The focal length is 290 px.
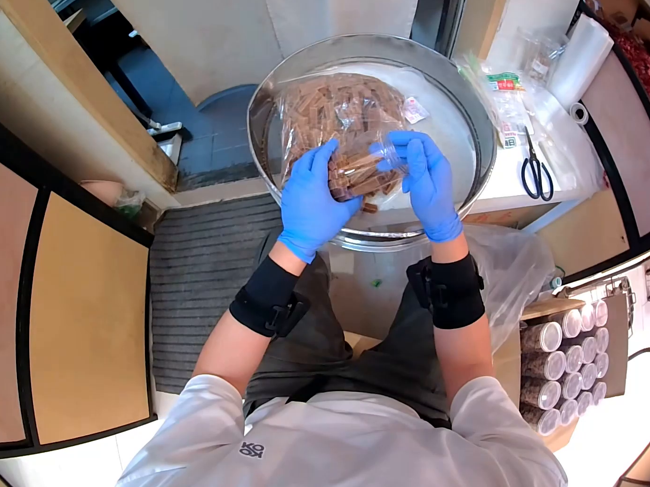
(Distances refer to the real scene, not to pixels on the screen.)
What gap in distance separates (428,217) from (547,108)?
552mm

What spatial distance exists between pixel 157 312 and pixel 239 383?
84.7 cm

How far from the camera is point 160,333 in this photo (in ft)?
3.179

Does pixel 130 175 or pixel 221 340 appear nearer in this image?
pixel 221 340

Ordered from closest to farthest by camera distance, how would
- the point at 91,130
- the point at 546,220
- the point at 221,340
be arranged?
the point at 221,340 < the point at 91,130 < the point at 546,220

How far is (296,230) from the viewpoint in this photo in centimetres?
37.5

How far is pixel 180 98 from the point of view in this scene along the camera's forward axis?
1193 mm

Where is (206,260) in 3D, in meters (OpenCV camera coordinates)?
(-0.448, 0.068, 1.036)

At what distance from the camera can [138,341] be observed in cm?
86.1

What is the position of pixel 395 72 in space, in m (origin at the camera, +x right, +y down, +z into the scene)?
(0.169, -0.378, 0.552)

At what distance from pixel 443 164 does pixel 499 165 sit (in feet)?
0.956

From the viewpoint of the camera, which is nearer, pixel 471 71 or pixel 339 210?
pixel 339 210

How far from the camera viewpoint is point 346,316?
3.323 feet

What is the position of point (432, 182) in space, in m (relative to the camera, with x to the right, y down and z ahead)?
(0.125, -0.068, 0.311)

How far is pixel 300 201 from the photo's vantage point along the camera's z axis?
0.371m

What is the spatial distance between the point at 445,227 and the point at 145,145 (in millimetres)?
929

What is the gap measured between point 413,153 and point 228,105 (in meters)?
1.083

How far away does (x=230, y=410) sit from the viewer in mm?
289

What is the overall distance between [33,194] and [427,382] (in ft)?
3.297

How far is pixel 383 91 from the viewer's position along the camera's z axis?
1.478 feet

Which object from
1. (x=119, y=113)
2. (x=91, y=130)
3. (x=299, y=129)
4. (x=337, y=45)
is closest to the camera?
(x=299, y=129)

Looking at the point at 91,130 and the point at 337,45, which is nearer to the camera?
the point at 337,45

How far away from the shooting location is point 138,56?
127.7cm
